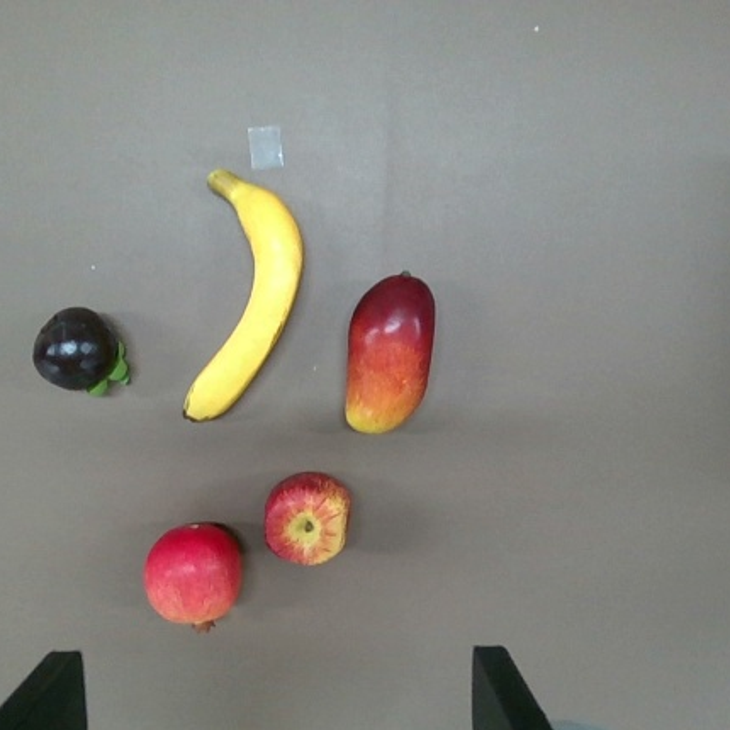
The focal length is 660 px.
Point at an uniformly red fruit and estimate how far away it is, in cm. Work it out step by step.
Position in the image: (192, 564)
Edges: (193, 523), (193, 627)
Apparent size = 627 - 523 = 104 px
True size ≈ 8.0 cm
Distance = focal length · true size / apparent size = 660 · 8.0 / 104 = 50.8 cm
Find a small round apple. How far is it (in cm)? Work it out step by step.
Position in the image: (309, 501)
Edges: (308, 472), (308, 564)
Apparent size = 564 - 472 = 92 px
True size ≈ 7.0 cm
Distance = focal length · true size / apparent size = 660 · 7.0 / 92 = 50.2 cm
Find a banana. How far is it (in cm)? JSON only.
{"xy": [272, 230], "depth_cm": 48.1}
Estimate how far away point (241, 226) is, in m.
0.493
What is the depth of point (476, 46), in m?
0.481
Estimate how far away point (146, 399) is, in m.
0.539
